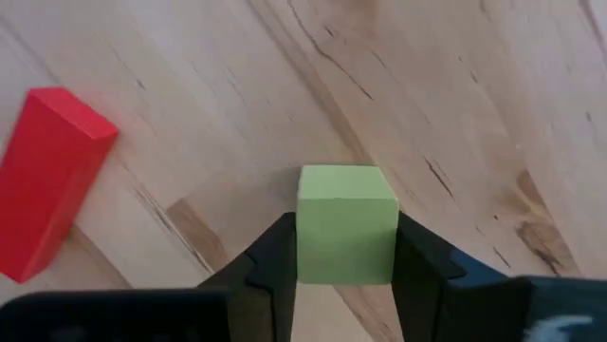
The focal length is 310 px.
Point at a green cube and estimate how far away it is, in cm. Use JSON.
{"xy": [346, 199], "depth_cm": 8.9}
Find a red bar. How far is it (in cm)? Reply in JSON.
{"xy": [64, 136], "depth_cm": 11.3}
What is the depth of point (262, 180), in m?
0.12
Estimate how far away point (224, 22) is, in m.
0.11
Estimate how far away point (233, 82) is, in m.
0.11
